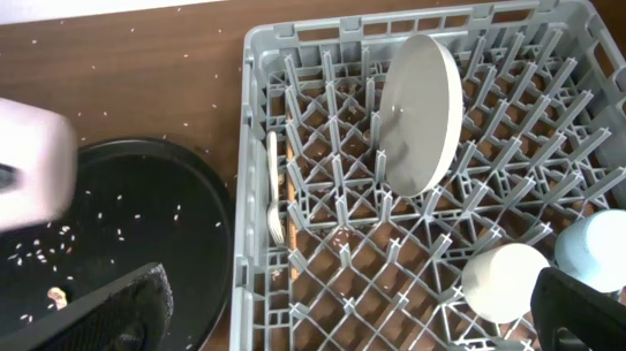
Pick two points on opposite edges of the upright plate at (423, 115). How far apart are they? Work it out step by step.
Physical span ≈ 17.4 cm
Edges: (421, 35), (421, 193)
Apparent span = 193 - 35 = 158 px
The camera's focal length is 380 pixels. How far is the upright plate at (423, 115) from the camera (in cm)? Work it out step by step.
Distance = focal length * physical span / apparent span = 380 * 17.4 / 158 = 41.8 cm
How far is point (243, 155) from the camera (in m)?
0.44
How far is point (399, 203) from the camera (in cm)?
50.1
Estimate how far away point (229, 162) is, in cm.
54.7
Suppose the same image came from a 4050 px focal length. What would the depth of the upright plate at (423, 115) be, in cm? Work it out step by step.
Distance = focal length * physical span / apparent span = 4050 * 17.4 / 158 = 446.0 cm
